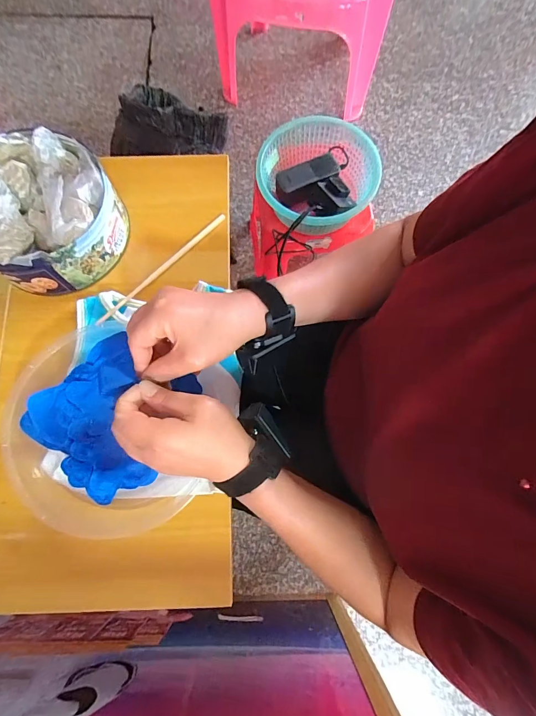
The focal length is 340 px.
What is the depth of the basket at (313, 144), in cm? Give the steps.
Edges: (254, 175), (382, 175)
Real span ~ 26.9 cm
Apparent span = 382 - 254 = 128 px
Depth = focal length * real span / apparent span = 340 * 26.9 / 128 = 71.5 cm
